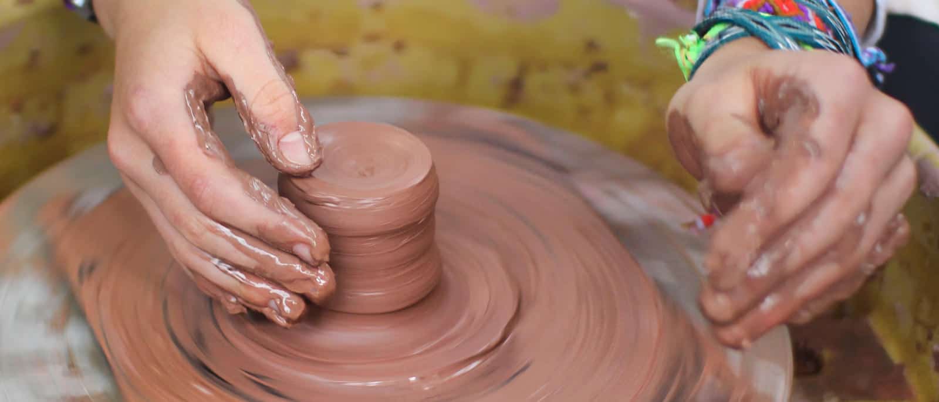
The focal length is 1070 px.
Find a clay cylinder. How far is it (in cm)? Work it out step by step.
Position in the image: (374, 214)
Edge pixels: (353, 122), (392, 310)
Size in pixels = √((392 − 353)² + (310 − 122)²) = 192 px
True size ≈ 8.5 cm
Depth = focal length × true size / size in pixels = 1070 × 8.5 / 192 = 47.4 cm
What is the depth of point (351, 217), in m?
0.45
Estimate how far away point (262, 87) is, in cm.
45.5
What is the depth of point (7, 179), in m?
0.63
